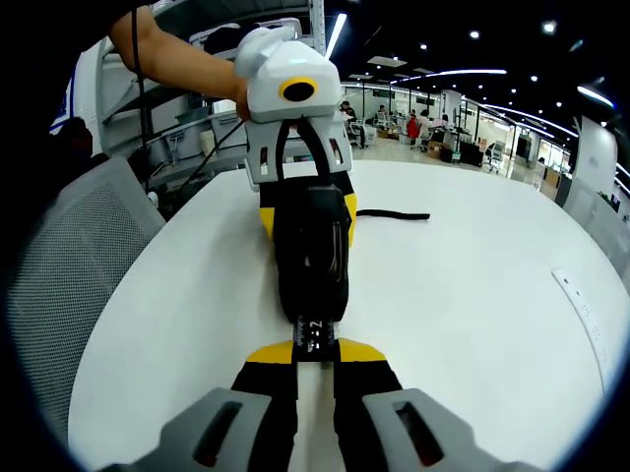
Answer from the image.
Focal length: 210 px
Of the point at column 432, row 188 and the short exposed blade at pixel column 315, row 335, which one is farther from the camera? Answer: point at column 432, row 188
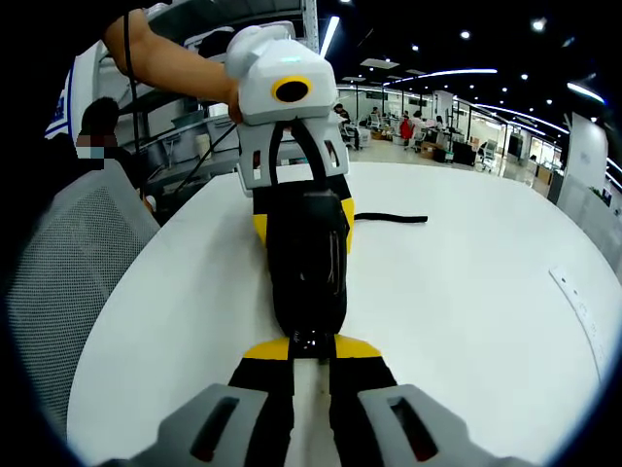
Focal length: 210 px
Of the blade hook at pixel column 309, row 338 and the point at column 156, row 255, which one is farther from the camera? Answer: point at column 156, row 255
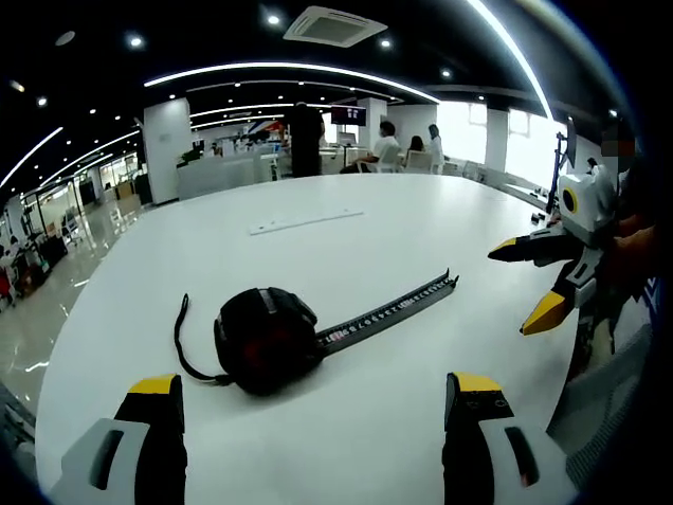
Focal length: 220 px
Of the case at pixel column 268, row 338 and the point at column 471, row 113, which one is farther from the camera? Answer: point at column 471, row 113
